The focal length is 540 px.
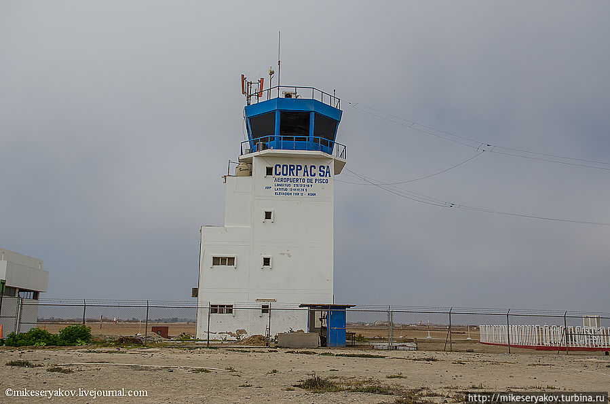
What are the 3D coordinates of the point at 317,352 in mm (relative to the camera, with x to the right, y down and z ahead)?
(680, 7909, 28562)

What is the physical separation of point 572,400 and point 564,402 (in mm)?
474

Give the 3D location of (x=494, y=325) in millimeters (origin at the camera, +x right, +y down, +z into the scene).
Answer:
(14704, 9592, 42062)

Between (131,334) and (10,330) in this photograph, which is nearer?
(10,330)

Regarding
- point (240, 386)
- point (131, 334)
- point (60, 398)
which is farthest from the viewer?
point (131, 334)

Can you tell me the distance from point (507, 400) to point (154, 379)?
9516mm

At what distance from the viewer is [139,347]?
96.7 feet

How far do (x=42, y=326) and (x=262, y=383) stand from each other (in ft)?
221

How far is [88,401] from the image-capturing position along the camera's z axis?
11852mm

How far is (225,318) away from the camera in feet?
131

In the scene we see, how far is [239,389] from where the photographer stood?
46.8 feet

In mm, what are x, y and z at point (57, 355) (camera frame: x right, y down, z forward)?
(-10326, 6393, 22578)

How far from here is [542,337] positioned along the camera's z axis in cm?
3781

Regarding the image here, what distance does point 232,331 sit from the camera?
3959 cm

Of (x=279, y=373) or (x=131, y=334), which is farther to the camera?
(x=131, y=334)

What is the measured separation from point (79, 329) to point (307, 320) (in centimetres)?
1619

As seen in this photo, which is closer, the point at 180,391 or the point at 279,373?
the point at 180,391

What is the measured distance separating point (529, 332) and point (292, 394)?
3056cm

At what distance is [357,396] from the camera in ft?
42.7

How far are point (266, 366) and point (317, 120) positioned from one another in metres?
26.1

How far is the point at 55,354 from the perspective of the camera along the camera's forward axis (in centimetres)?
2331

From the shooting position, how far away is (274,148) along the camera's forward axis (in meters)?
42.6

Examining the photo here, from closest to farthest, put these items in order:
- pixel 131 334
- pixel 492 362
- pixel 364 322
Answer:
pixel 492 362 → pixel 364 322 → pixel 131 334
